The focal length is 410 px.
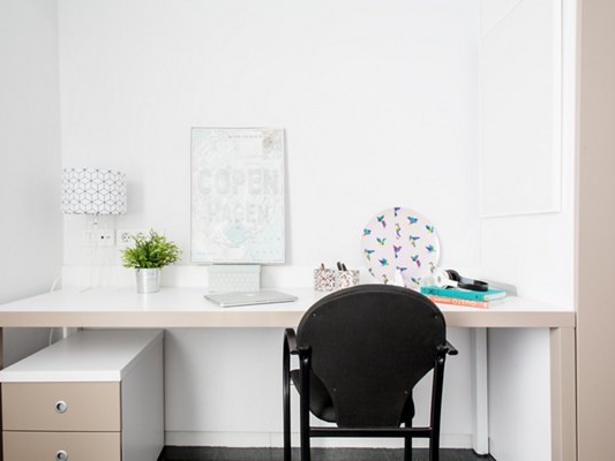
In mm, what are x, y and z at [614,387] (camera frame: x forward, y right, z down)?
(1251, 960, 493)

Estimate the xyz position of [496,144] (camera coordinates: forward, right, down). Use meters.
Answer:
(1.72, 0.81, -0.37)

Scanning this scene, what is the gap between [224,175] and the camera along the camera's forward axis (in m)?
1.92

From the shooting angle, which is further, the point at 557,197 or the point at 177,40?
the point at 177,40

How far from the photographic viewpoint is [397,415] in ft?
3.79

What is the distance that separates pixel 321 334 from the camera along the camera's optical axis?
110cm

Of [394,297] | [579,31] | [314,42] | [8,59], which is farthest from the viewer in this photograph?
[314,42]

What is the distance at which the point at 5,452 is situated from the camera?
51.8 inches

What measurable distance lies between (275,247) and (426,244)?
0.72m

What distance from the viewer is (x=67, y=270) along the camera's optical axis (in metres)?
1.94

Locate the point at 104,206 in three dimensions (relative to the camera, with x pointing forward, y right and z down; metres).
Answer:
(1.74, -0.86, -0.10)

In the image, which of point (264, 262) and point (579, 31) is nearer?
point (579, 31)

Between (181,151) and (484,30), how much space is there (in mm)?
1502

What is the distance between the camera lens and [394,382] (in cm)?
113

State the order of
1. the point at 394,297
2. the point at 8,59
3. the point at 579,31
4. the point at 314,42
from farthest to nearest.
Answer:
1. the point at 314,42
2. the point at 8,59
3. the point at 579,31
4. the point at 394,297

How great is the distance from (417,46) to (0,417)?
221 centimetres

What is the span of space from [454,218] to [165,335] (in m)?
1.49

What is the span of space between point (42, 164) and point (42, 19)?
0.65 meters

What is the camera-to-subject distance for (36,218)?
178 cm

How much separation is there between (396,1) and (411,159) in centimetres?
76

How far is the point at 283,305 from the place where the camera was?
1448 millimetres

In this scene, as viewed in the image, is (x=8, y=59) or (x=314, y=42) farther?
(x=314, y=42)

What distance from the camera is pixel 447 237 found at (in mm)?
1939
